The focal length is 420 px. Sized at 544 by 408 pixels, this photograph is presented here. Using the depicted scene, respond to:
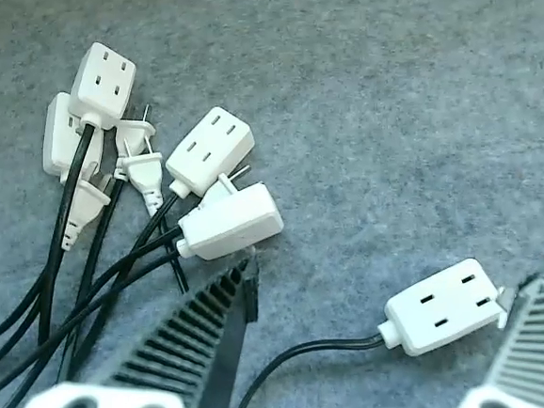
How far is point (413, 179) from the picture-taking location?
0.872ft

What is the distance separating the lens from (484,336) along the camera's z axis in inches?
8.49

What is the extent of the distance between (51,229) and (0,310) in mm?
57

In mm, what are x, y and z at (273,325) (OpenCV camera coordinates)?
(1, 68, 236)

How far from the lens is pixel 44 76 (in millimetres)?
357

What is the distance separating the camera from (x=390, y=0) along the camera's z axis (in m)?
0.342

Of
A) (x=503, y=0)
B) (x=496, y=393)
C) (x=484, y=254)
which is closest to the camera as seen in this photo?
(x=496, y=393)

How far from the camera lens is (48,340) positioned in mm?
241

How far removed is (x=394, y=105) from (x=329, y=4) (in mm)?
115

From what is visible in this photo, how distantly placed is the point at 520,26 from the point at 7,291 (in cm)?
40.2

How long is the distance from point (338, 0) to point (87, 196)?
248 mm

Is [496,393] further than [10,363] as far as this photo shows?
No

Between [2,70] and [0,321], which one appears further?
[2,70]

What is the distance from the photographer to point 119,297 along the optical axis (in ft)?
0.851

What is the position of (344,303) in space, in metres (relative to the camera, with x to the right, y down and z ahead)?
(0.040, 0.055, 0.235)

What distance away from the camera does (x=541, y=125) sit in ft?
0.887

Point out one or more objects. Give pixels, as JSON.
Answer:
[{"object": "socket", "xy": [441, 306]}]

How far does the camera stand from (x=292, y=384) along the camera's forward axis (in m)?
0.219
